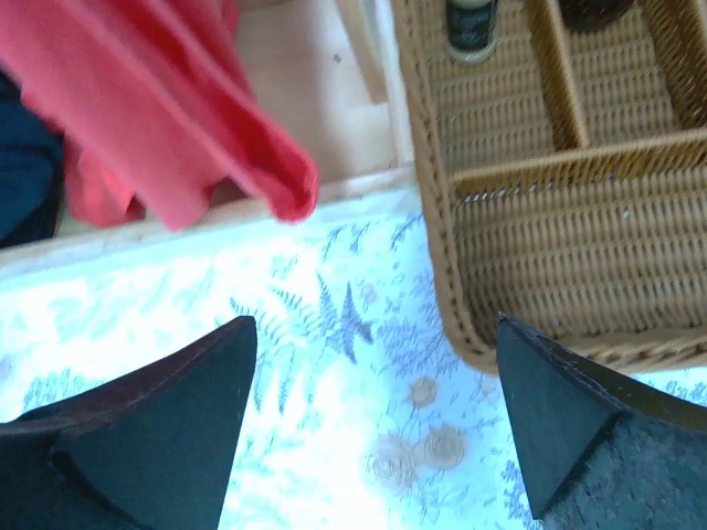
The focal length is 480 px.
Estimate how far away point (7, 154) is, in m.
0.340
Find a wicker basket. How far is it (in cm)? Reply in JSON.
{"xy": [629, 149], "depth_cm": 28.5}
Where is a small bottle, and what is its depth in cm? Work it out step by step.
Location: (482, 27)
Endpoints: (447, 31), (496, 31)
Apparent span = 496 - 447 = 49 px
Actual span: about 3.5 cm
Distance from the camera = focal length * actual span / apparent span = 480 * 3.5 / 49 = 34.3 cm
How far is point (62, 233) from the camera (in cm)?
41.1
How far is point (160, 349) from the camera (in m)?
0.377
